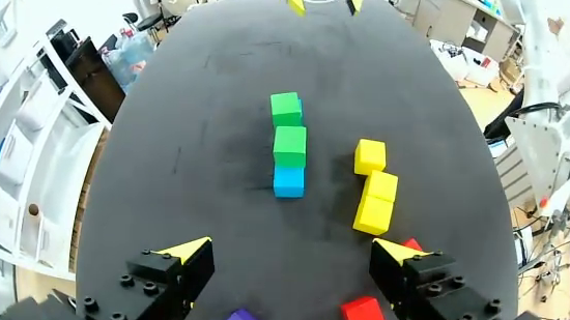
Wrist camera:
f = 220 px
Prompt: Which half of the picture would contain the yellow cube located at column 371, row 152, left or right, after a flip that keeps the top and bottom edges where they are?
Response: left

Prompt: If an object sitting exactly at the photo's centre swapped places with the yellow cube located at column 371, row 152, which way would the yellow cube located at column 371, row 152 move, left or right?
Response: left

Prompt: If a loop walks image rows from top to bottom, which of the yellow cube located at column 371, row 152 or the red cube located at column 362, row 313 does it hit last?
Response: the red cube

